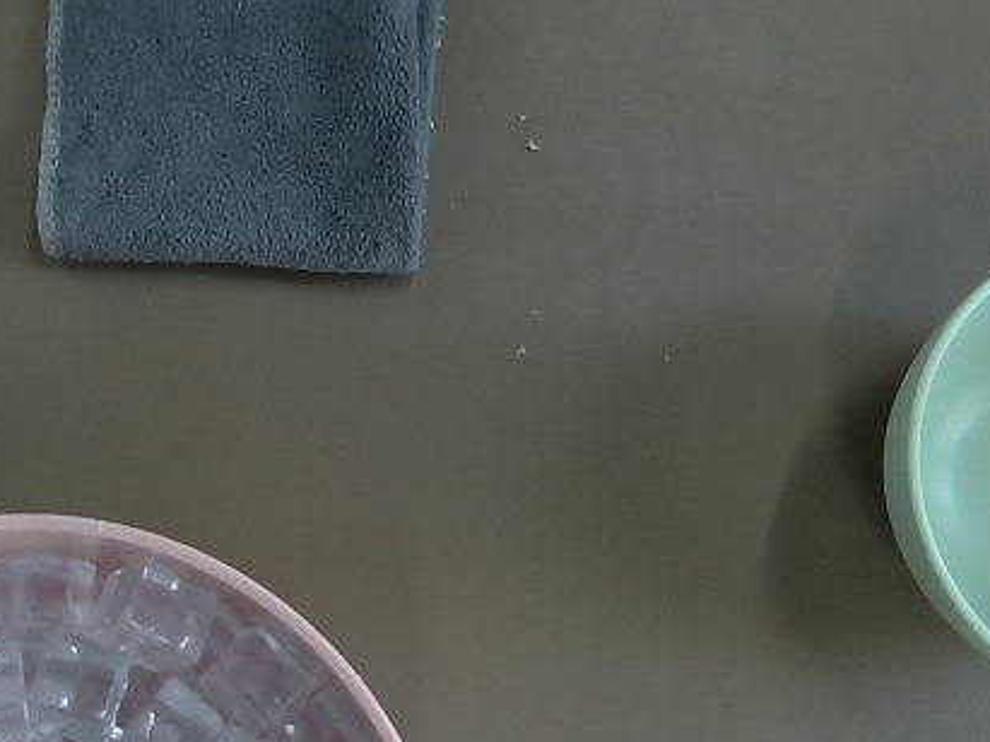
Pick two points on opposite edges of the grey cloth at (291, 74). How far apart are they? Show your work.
Real size: about 12.5 cm
Edges: (50, 63), (432, 81)
Size in the image = sqrt((432 - 50)^2 + (81 - 63)^2) = 382 px
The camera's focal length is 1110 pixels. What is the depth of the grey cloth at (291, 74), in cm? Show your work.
Depth = focal length * real size / size in the image = 1110 * 12.5 / 382 = 36.3 cm
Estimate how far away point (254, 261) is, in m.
0.357
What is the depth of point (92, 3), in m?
0.366
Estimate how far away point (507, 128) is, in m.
0.369
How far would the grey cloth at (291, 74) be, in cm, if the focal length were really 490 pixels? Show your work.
Depth = focal length * real size / size in the image = 490 * 12.5 / 382 = 16.0 cm
